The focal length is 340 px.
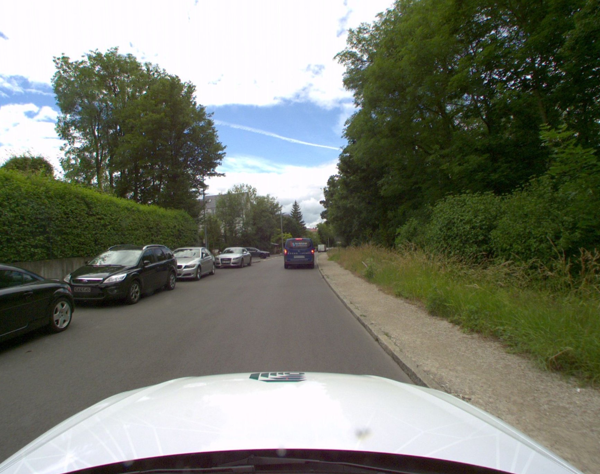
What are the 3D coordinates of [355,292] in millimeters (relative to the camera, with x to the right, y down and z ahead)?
(1555, 1602, 9947)

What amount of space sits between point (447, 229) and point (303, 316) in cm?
543

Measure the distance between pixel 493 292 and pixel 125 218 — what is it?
14.3 meters

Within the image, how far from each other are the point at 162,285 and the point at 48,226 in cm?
388

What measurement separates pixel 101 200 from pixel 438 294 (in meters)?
13.0

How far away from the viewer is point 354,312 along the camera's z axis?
721 cm

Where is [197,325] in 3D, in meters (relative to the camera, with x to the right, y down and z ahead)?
(-1.97, 1.65, 6.19)

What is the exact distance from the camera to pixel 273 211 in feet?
194

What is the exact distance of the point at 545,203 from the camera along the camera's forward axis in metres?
6.96

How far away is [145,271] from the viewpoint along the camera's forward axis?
9318 millimetres

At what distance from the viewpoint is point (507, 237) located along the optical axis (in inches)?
297

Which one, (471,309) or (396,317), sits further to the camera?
(396,317)

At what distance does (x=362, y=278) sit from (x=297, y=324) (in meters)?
7.06

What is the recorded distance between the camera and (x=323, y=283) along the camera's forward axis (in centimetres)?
1301

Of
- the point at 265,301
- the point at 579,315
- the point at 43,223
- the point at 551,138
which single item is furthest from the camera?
the point at 43,223

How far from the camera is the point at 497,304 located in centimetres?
544

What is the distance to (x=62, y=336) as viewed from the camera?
5.41 m

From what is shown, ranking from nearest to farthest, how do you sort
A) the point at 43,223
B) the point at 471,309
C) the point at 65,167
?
the point at 471,309 < the point at 43,223 < the point at 65,167

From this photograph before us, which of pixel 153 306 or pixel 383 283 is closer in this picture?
pixel 153 306

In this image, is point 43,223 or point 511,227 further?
point 43,223

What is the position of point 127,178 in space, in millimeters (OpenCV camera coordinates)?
(-13588, -4510, 25340)

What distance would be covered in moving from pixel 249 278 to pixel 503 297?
10852 mm

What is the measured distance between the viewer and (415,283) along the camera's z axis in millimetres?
7393
